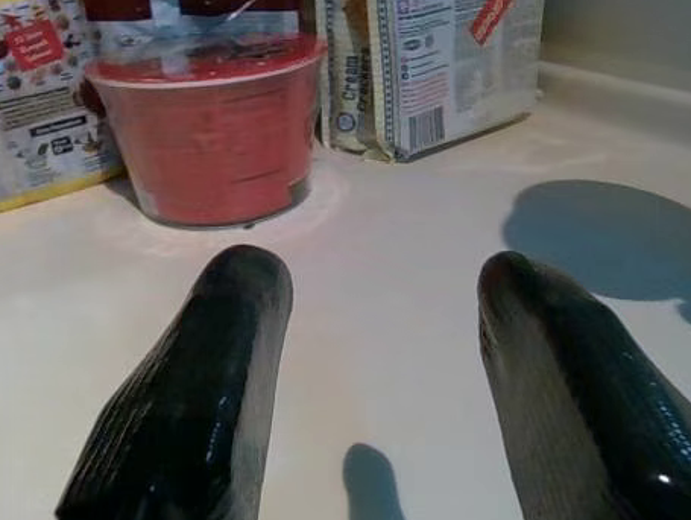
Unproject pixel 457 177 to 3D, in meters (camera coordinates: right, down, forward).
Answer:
(0.068, -0.050, 0.377)

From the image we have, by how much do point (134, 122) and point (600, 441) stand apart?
0.286 meters

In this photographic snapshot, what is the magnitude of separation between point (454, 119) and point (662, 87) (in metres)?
0.137

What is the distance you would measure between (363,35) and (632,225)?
7.44 inches

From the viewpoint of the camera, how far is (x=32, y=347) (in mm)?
254

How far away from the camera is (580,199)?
343 millimetres

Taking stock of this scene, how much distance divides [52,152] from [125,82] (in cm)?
10.4

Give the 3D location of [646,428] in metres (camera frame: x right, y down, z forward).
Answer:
(0.030, 0.016, 0.062)

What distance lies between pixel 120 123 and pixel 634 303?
255mm

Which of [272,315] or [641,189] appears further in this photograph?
[641,189]

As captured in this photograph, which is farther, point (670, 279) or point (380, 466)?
point (670, 279)

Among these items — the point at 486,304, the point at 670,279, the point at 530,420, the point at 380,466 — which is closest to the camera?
the point at 530,420

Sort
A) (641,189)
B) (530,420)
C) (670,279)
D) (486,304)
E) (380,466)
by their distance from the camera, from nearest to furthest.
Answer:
(530,420)
(486,304)
(380,466)
(670,279)
(641,189)

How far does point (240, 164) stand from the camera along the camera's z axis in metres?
0.315

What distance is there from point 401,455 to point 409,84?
238 millimetres

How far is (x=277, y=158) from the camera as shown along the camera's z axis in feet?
1.065

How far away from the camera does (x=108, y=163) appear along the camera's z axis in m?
0.388

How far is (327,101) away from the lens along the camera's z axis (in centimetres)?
41.7

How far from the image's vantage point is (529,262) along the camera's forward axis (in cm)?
9.5

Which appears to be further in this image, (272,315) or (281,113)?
(281,113)

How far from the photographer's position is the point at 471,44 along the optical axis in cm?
38.4

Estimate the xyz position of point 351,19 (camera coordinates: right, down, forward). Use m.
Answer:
(0.004, -0.148, 0.374)

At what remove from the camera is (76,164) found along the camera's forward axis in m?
0.376
